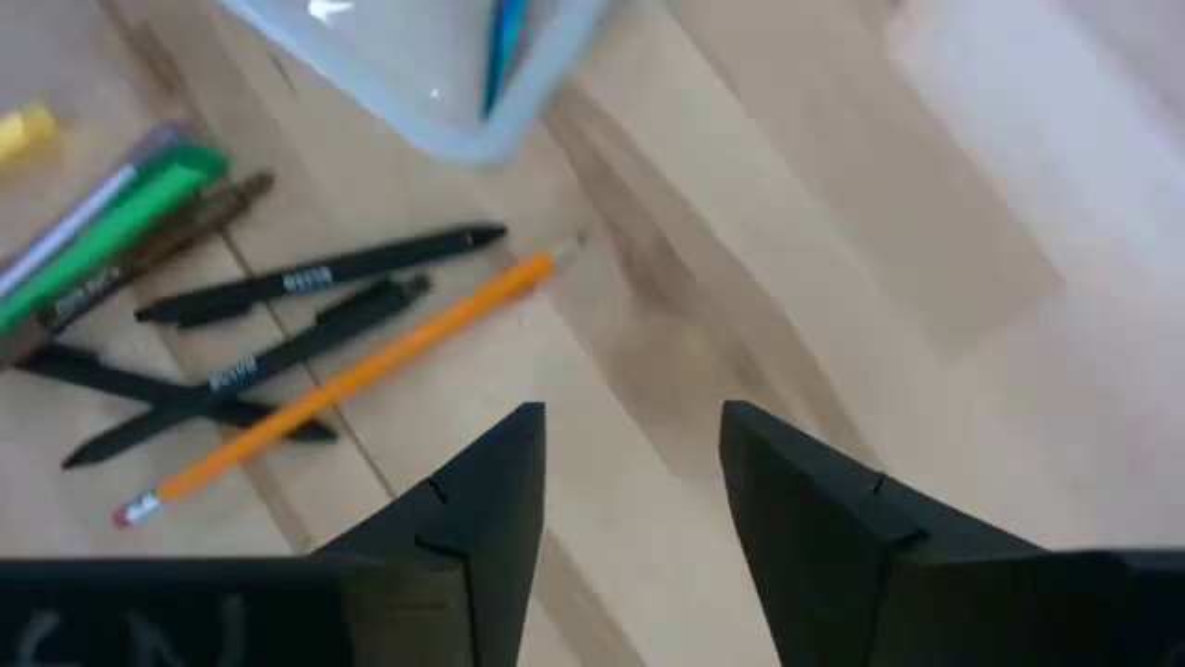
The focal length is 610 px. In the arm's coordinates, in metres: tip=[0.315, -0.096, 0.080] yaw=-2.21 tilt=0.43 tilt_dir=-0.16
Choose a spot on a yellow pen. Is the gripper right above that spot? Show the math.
Yellow pen: at (34, 132)
Spot straight below the gripper: (680, 394)
Offset right in the picture ≈ -0.242 m
Offset up in the picture ≈ 0.096 m
Picture right, in the arm's axes = (cos(yaw), sin(yaw)) = (cos(-2.21), sin(-2.21)) = (-0.597, -0.803)
Picture up, in the arm's axes = (-sin(yaw), cos(yaw)) = (0.803, -0.597)
Move = offset right · picture right + offset up · picture up = -0.242 · (-0.597, -0.803) + 0.096 · (0.803, -0.597) = (0.222, 0.137) m
New position = tip + move = (0.315, -0.096) + (0.222, 0.137) = (0.537, 0.041) m
Length of the move = √(0.222² + 0.137²) = 0.261 m
Lined up (within 0.02 m)? 0.261 ≥ 0.02, so no
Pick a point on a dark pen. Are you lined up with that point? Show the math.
Dark pen: at (219, 302)
Spot straight below the gripper: (680, 394)
Offset right in the picture ≈ -0.163 m
Offset up in the picture ≈ 0.031 m
Picture right, in the arm's axes = (cos(yaw), sin(yaw)) = (cos(-2.21), sin(-2.21)) = (-0.597, -0.803)
Picture up, in the arm's axes = (-sin(yaw), cos(yaw)) = (0.803, -0.597)
Move = offset right · picture right + offset up · picture up = -0.163 · (-0.597, -0.803) + 0.031 · (0.803, -0.597) = (0.122, 0.112) m
New position = tip + move = (0.315, -0.096) + (0.122, 0.112) = (0.437, 0.016) m
Length of the move = √(0.122² + 0.112²) = 0.166 m
Lined up (within 0.02 m)? 0.166 ≥ 0.02, so no
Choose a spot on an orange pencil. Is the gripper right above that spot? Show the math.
Orange pencil: at (532, 271)
Spot straight below the gripper: (680, 394)
Offset right in the picture ≈ -0.048 m
Offset up in the picture ≈ 0.041 m
Picture right, in the arm's axes = (cos(yaw), sin(yaw)) = (cos(-2.21), sin(-2.21)) = (-0.597, -0.803)
Picture up, in the arm's axes = (-sin(yaw), cos(yaw)) = (0.803, -0.597)
Move = offset right · picture right + offset up · picture up = -0.048 · (-0.597, -0.803) + 0.041 · (0.803, -0.597) = (0.062, 0.014) m
New position = tip + move = (0.315, -0.096) + (0.062, 0.014) = (0.377, -0.082) m
Length of the move = √(0.062² + 0.014²) = 0.064 m
Lined up (within 0.02 m)? 0.064 ≥ 0.02, so no
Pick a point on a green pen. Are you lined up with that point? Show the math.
Green pen: at (187, 167)
Spot straight below the gripper: (680, 394)
Offset right in the picture ≈ -0.176 m
Offset up in the picture ≈ 0.080 m
Picture right, in the arm's axes = (cos(yaw), sin(yaw)) = (cos(-2.21), sin(-2.21)) = (-0.597, -0.803)
Picture up, in the arm's axes = (-sin(yaw), cos(yaw)) = (0.803, -0.597)
Move = offset right · picture right + offset up · picture up = -0.176 · (-0.597, -0.803) + 0.080 · (0.803, -0.597) = (0.169, 0.094) m
New position = tip + move = (0.315, -0.096) + (0.169, 0.094) = (0.484, -0.002) m
Length of the move = √(0.169² + 0.094²) = 0.193 m
Lined up (within 0.02 m)? 0.193 ≥ 0.02, so no
